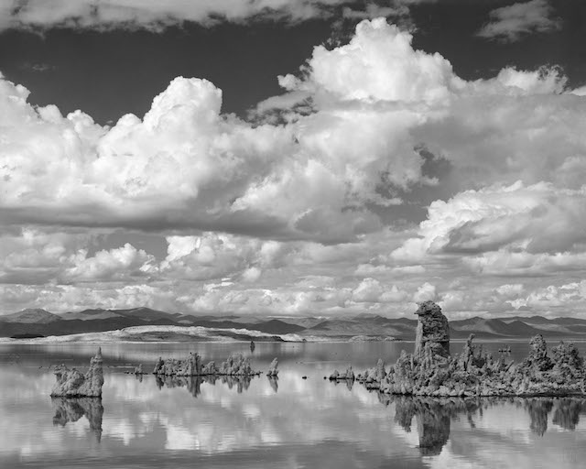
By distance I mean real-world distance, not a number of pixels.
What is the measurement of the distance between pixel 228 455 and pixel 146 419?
2238cm

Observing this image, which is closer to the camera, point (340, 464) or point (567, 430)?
point (340, 464)

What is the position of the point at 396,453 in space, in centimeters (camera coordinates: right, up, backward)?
(769, -1636, -5766)

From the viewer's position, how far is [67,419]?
75812mm

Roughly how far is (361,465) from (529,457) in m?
13.1

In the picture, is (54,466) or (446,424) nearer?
(54,466)

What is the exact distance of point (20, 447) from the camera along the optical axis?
5878 cm

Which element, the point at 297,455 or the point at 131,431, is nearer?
the point at 297,455

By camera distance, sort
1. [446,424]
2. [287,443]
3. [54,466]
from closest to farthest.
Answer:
1. [54,466]
2. [287,443]
3. [446,424]

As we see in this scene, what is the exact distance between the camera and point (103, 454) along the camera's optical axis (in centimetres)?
5616

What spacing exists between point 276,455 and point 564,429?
2913cm

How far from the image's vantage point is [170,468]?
50.8 metres

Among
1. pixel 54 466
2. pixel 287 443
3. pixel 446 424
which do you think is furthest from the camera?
pixel 446 424

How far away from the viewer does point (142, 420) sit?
2945 inches

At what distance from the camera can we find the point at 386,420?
75.1 m

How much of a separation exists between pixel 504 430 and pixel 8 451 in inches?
1618

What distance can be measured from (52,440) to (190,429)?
12.3m

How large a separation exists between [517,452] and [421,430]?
41.3 feet

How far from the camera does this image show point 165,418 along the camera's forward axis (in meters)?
76.6

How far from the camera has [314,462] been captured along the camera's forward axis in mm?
53656

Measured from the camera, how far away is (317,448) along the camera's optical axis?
59.4 meters

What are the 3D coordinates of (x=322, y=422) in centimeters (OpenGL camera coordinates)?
(286, -1811, -7438)

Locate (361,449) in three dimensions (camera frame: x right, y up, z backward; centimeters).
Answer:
(521, -1641, -5906)
